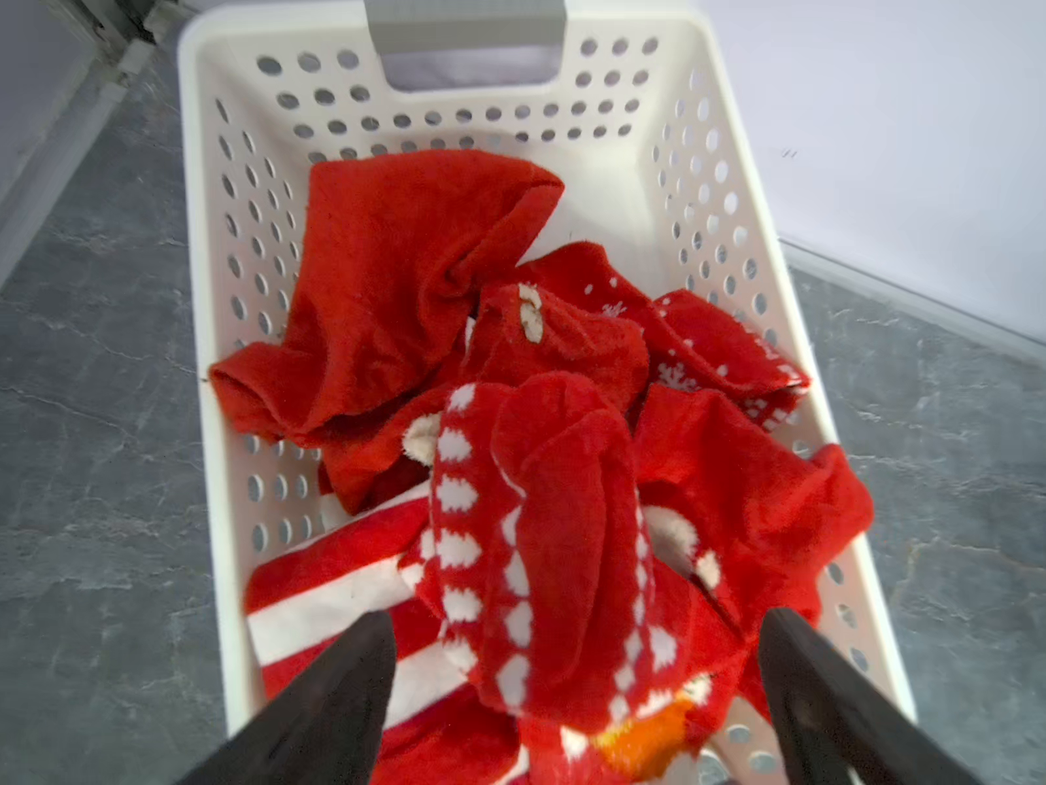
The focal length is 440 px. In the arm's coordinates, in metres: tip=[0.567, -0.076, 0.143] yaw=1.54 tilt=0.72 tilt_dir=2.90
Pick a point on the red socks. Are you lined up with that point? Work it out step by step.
Red socks: pixel (410, 285)
Spot straight below the gripper: (520, 559)
Error right in the image ≈ -0.050 m
Error up in the image ≈ 0.105 m
Image right, in the arm's axes = (cos(yaw), sin(yaw)) = (cos(1.54), sin(1.54)) = (0.031, 1.000)
Image up, in the arm's axes = (-sin(yaw), cos(yaw)) = (-1.000, 0.031)
Move = error right × image right + error up × image up = -0.050 × (0.031, 1.000) + 0.105 × (-1.000, 0.031) = (-0.107, -0.047) m
New position = tip + move = (0.567, -0.076) + (-0.107, -0.047) = (0.460, -0.123) m
Length of the move = √((-0.107)² + (-0.047)²) = 0.117 m
Lined up (within 0.02 m)? 0.117 ≥ 0.02, so no
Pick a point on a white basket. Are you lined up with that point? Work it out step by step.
White basket: pixel (205, 203)
Spot straight below the gripper: (520, 559)
Error right in the image ≈ -0.114 m
Error up in the image ≈ 0.117 m
Image right, in the arm's axes = (cos(yaw), sin(yaw)) = (cos(1.54), sin(1.54)) = (0.031, 1.000)
Image up, in the arm's axes = (-sin(yaw), cos(yaw)) = (-1.000, 0.031)
Move = error right × image right + error up × image up = -0.114 × (0.031, 1.000) + 0.117 × (-1.000, 0.031) = (-0.121, -0.110) m
New position = tip + move = (0.567, -0.076) + (-0.121, -0.110) = (0.446, -0.186) m
Length of the move = √((-0.121)² + (-0.110)²) = 0.164 m
Lined up (within 0.02 m)? 0.164 ≥ 0.02, so no
